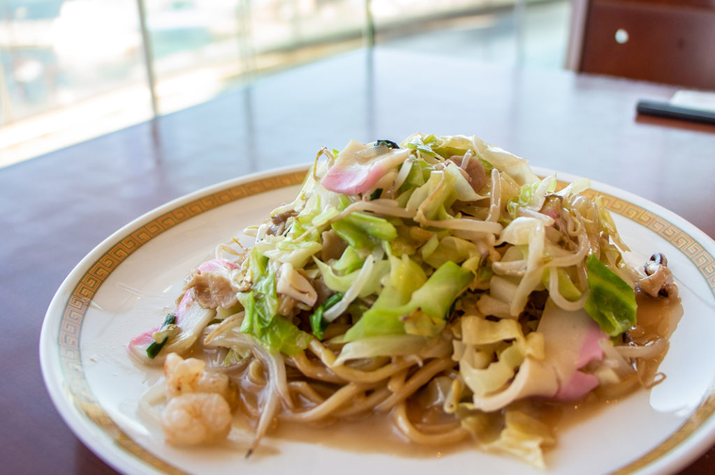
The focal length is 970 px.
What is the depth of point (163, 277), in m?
0.423
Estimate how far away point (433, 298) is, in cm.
34.8
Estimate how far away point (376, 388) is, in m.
0.365
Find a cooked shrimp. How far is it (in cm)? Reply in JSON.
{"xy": [196, 418], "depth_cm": 32.8}
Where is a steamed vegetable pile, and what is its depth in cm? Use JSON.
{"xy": [421, 296], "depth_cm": 34.7}
